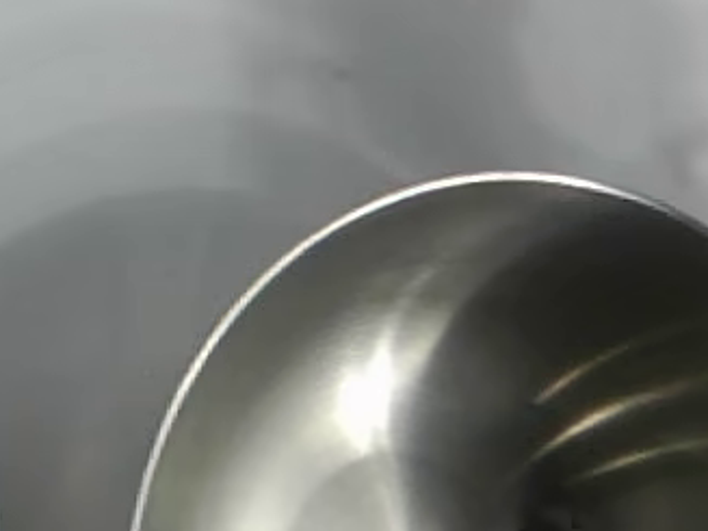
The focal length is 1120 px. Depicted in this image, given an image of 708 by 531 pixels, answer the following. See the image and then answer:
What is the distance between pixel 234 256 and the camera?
350mm

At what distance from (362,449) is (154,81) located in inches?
5.18

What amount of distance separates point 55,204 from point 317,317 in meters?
0.086

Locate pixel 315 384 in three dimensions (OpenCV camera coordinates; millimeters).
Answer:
(-11, 35, 330)

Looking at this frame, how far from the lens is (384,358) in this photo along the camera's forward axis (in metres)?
0.337

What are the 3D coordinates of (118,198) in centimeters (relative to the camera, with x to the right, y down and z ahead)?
(-7.2, -2.1, 34.0)

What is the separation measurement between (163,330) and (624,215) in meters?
0.134

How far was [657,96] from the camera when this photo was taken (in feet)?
1.395

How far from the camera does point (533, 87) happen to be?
40.9 cm

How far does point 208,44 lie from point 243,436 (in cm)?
12.8

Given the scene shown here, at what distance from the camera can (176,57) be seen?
14.07 inches

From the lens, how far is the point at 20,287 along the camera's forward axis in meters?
0.320

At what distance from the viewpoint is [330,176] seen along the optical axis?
371mm

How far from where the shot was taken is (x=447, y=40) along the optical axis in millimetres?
400

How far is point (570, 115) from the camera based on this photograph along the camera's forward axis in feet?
1.350

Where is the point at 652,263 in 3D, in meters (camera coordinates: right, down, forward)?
(0.078, 0.000, 0.305)

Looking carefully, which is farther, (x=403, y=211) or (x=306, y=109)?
(x=306, y=109)

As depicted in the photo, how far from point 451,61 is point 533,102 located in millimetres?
33

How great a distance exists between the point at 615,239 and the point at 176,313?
0.127 meters
